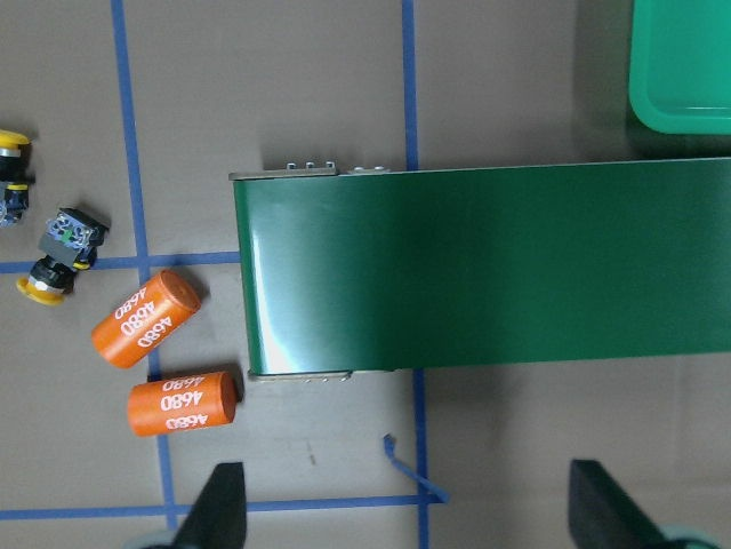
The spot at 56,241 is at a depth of forty-four centimetres.
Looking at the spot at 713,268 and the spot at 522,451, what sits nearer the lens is the spot at 713,268.
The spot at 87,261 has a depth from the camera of forty-six centimetres.
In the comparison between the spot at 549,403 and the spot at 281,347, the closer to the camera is the spot at 281,347.
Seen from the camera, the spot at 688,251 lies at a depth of thirty-nine centimetres.
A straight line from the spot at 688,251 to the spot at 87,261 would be forty-nine centimetres long.
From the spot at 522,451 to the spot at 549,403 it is five centimetres.
